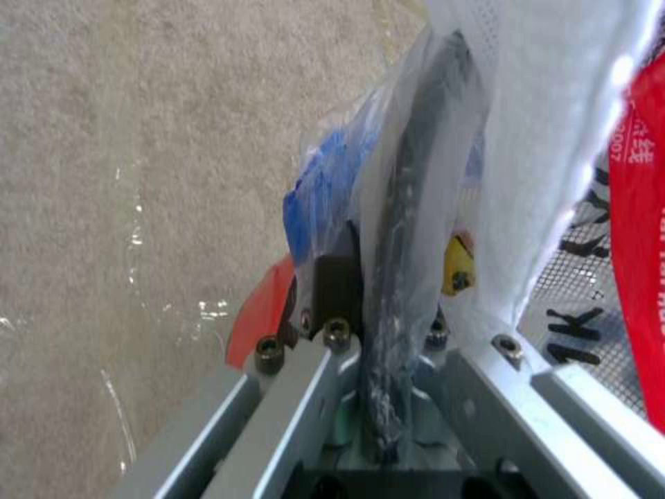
Find the real distance, not the image one, between the spot at (179,220) and the spot at (267,59). Use millimeters. Answer in JSON. Answer: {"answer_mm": 272}
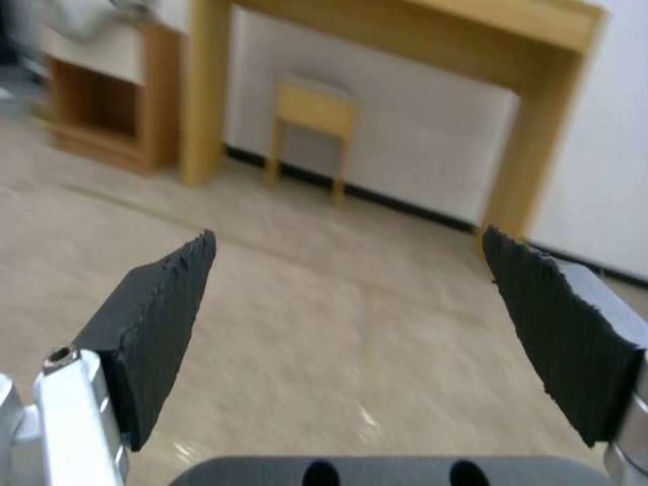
Find the real distance, not the image one, between the spot at (42,108) and the spot at (375,239). Use millimeters. Answer in JSON. Answer: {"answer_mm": 1675}
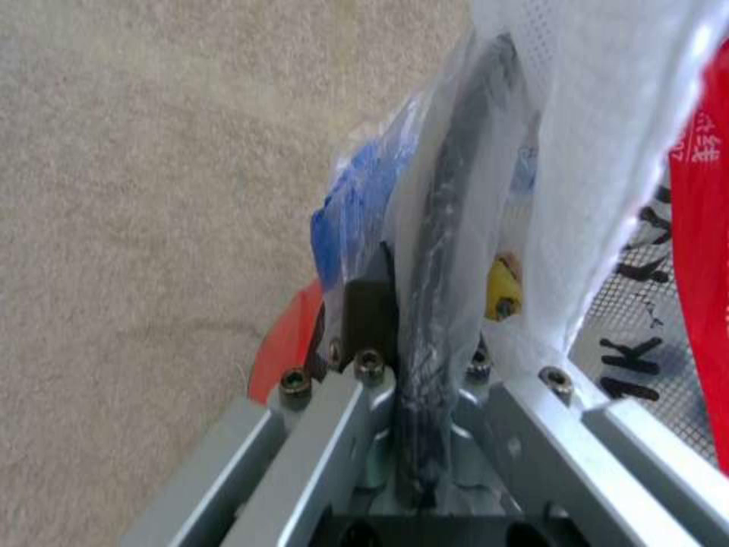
Find the real distance, not the image one, between the spot at (173,348) and the spot at (425,382). Use millimeters. Answer in JSON. Answer: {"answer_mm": 312}
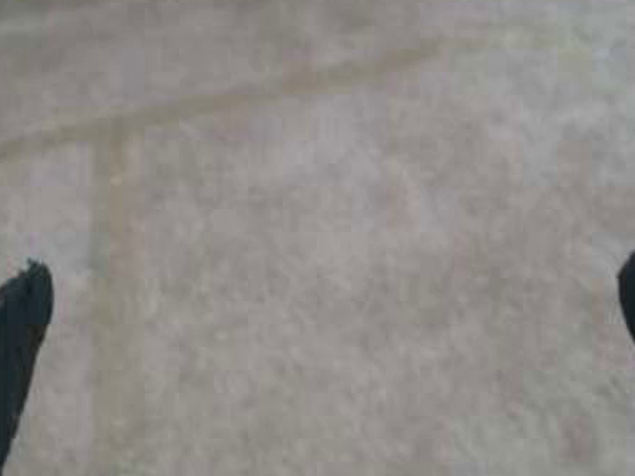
Find the real distance, not the image one, between the spot at (142,274) and the spot at (228,452). Use millimeters. Answer in JSON. Answer: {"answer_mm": 200}
